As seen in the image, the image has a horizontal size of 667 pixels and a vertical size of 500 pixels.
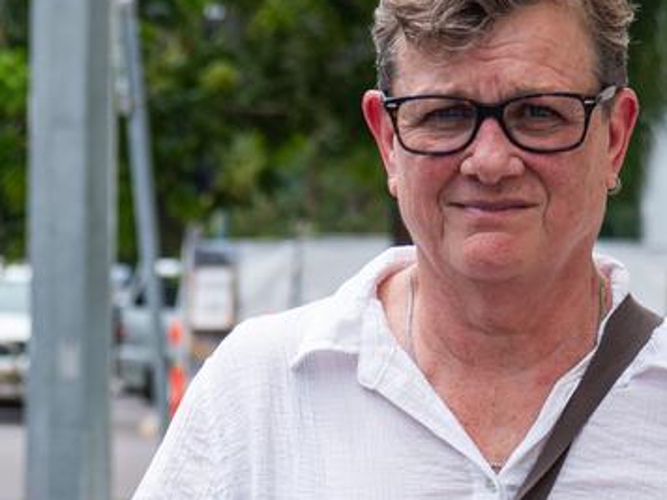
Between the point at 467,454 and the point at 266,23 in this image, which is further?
the point at 266,23

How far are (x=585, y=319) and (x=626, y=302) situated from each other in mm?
69

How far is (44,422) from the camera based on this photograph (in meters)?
9.13

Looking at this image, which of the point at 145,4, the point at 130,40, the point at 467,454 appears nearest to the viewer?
the point at 467,454

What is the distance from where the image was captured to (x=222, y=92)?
17.4m

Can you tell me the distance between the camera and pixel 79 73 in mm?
9026

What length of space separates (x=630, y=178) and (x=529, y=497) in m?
9.15

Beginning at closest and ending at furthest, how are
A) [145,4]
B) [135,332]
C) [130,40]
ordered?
1. [130,40]
2. [145,4]
3. [135,332]

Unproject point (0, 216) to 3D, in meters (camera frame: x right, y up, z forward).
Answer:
(-2.32, 0.23, 18.60)

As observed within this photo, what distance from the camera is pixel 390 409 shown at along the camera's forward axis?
2665 mm

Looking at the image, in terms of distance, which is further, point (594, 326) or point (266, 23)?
point (266, 23)

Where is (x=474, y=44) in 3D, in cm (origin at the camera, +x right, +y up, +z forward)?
(14, 20, 260)

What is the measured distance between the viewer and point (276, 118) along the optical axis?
17.9 m

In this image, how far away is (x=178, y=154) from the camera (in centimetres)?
1713

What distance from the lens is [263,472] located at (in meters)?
2.67

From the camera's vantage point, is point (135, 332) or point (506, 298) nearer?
point (506, 298)

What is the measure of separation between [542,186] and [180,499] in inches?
19.3

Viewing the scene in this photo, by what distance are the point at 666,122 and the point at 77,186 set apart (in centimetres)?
362

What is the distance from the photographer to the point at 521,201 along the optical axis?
2625 mm

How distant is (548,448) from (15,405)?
2742 cm

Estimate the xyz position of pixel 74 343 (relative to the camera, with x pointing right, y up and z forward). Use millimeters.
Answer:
(-881, -318, 9072)

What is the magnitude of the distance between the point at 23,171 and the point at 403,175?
45.4 ft

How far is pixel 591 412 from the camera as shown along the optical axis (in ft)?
8.71
